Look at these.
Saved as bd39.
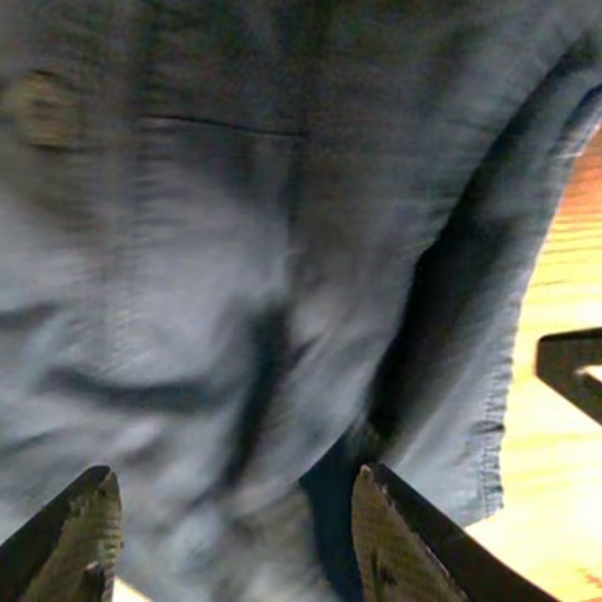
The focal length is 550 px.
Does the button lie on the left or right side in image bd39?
left
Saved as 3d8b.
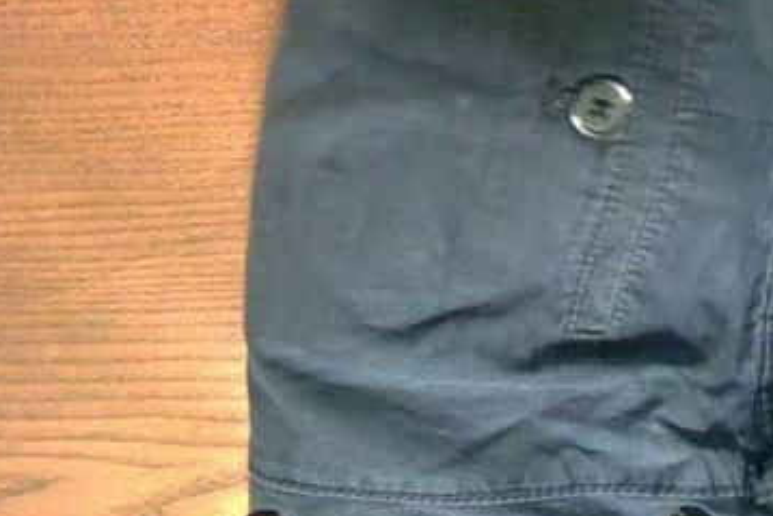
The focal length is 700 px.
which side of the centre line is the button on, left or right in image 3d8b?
right
